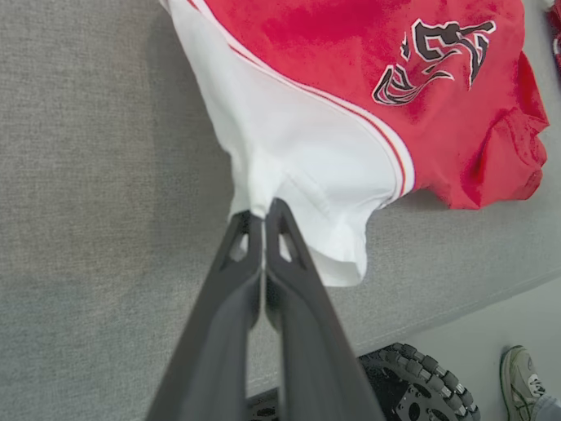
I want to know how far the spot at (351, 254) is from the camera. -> Somewhere near 16.2cm.
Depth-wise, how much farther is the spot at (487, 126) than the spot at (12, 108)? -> About 20.5cm further away.
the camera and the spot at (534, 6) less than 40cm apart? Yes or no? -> no
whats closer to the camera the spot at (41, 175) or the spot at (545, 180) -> Closer: the spot at (41, 175)
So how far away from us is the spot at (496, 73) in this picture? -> 37.2cm, roughly.
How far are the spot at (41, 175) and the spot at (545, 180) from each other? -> I'd say 50.7cm.
